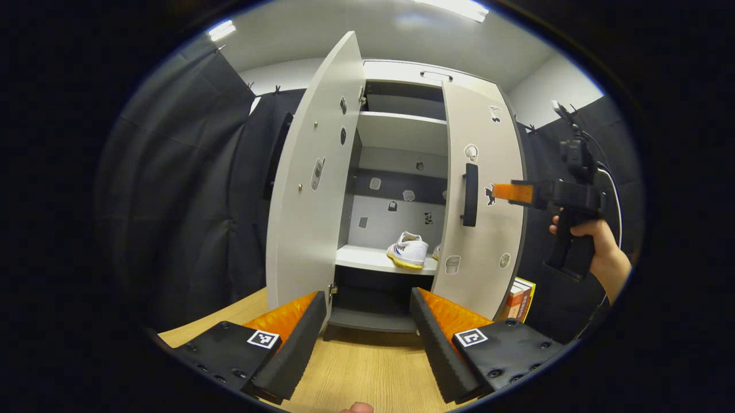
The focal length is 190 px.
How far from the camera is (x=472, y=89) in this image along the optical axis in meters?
0.382

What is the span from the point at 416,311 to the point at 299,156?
211mm

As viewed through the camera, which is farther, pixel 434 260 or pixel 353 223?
pixel 353 223

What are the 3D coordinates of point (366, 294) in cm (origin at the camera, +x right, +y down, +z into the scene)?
(-0.3, 36.0, 62.5)

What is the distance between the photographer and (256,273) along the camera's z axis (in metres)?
0.869

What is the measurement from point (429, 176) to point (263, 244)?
36.17 inches

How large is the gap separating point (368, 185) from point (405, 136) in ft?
0.833

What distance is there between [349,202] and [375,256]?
219 mm

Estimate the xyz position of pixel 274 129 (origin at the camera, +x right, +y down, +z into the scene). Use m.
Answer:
(-0.556, -0.556, 0.910)

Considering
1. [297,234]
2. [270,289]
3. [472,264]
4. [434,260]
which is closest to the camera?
[270,289]

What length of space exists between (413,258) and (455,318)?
30.3 centimetres

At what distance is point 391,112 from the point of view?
2.189ft

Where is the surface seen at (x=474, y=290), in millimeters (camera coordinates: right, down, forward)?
(268, 228, 362)

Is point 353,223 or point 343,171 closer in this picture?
point 343,171

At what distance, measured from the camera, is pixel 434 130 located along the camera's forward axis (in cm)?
47.9

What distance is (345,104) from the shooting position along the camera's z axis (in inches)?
12.92

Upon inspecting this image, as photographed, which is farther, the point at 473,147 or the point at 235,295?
the point at 235,295

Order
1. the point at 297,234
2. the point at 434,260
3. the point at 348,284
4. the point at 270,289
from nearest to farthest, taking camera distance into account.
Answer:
the point at 270,289 < the point at 297,234 < the point at 434,260 < the point at 348,284

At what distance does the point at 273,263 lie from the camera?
0.551 ft

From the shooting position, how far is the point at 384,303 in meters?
0.562

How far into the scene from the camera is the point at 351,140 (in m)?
0.437

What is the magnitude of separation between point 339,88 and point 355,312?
64.4 centimetres

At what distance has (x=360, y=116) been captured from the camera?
47.0cm
